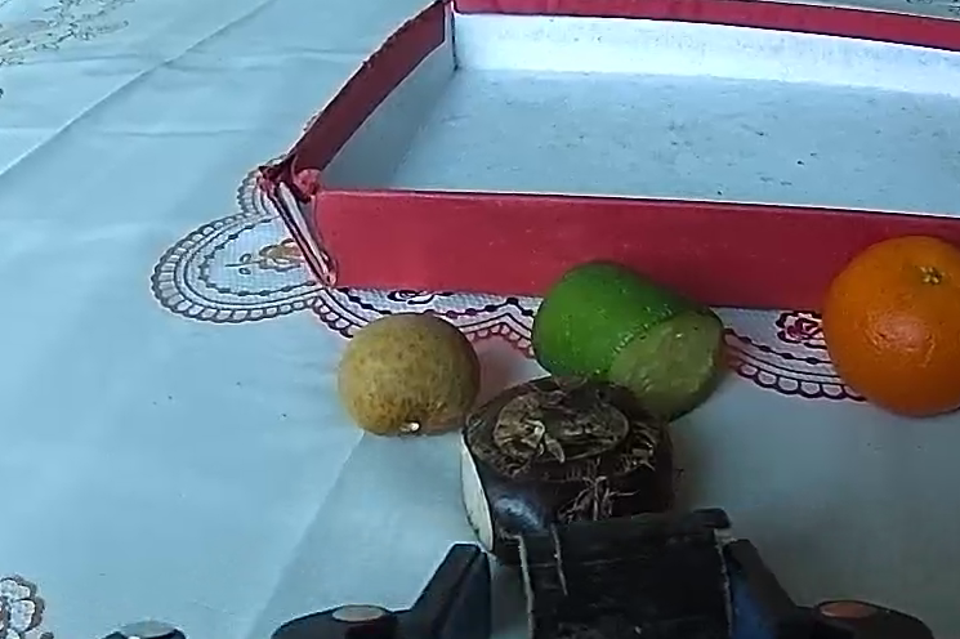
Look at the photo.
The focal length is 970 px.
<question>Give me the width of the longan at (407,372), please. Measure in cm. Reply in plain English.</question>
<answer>The true width of the longan at (407,372) is 3.1 cm.</answer>
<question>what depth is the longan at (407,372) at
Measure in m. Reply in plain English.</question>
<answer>From where the picture was taken, the longan at (407,372) is about 0.197 m away.</answer>
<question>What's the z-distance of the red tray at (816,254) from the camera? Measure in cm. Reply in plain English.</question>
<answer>Measured from the camera, the red tray at (816,254) is 23.5 cm away.</answer>
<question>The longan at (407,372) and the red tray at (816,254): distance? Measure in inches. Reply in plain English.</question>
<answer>The red tray at (816,254) lies at a distance from the longan at (407,372) of about 4.1 in.</answer>
